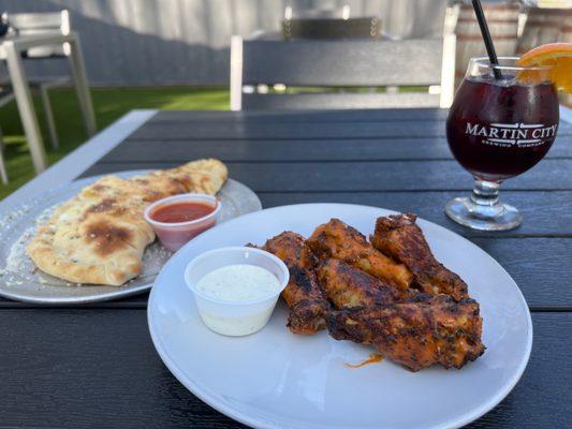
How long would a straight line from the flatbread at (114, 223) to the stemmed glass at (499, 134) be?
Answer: 0.36 m.
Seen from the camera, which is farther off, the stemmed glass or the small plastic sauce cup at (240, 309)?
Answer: The stemmed glass.
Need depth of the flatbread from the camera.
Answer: 0.62 m.
